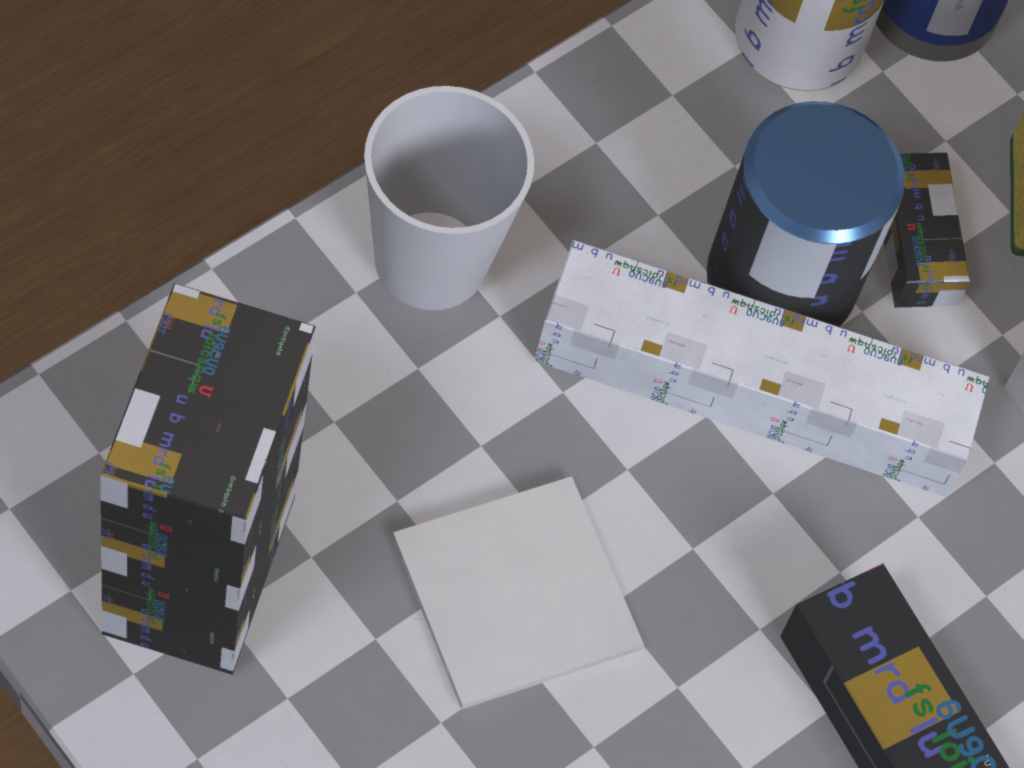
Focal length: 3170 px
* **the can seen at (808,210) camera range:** 4.7 feet.
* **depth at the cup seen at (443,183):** 4.9 feet.
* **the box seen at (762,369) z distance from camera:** 4.8 feet.
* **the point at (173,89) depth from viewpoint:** 8.2 feet.
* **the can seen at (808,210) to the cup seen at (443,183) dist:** 0.6 feet.
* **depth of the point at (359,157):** 8.2 feet.
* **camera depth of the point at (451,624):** 4.7 feet.
